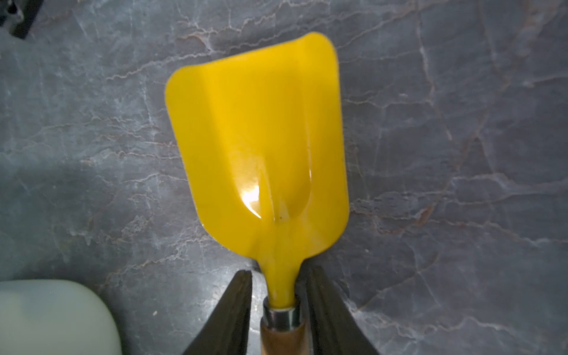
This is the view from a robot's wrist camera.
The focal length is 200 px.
How far from the camera would you say the point at (167, 180) is? Give it in centimeters. Answer: About 11.4 centimeters.
Depth of the point at (452, 166) from the viewer? Give it in centimeters. Answer: About 8.5 centimeters.
Camera distance of the point at (410, 171)? Give it in centimeters. Answer: About 8.8 centimeters.
